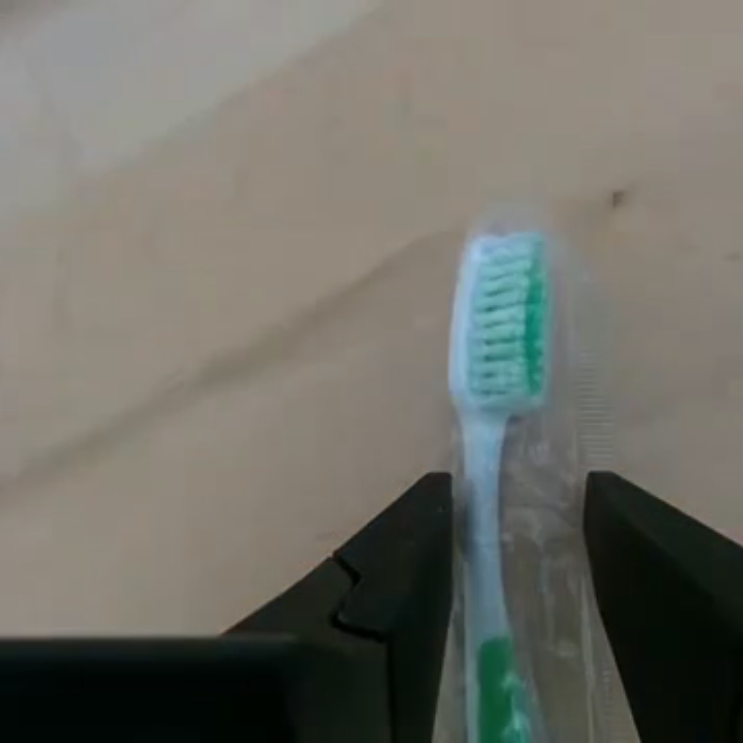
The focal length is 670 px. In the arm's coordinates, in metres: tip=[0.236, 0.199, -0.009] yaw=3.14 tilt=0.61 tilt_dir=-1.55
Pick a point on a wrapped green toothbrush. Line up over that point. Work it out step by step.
Wrapped green toothbrush: at (502, 329)
Where the gripper would land: (515, 494)
Offset right in the picture ≈ -0.002 m
Offset up in the picture ≈ 0.024 m
Picture right, in the arm's axes = (cos(yaw), sin(yaw)) = (cos(3.14), sin(3.14)) = (-1.000, 0.002)
Picture up, in the arm's axes = (-sin(yaw), cos(yaw)) = (-0.002, -1.000)
Move = offset right × picture right + offset up × picture up = -0.002 × (-1.000, 0.002) + 0.024 × (-0.002, -1.000) = (0.002, -0.024) m
New position = tip + move = (0.236, 0.199) + (0.002, -0.024) = (0.238, 0.175) m
Distance to move = √(0.002² + (-0.024)²) = 0.024 m
Already lined up (within 0.02 m)? 0.024 ≥ 0.02, so no
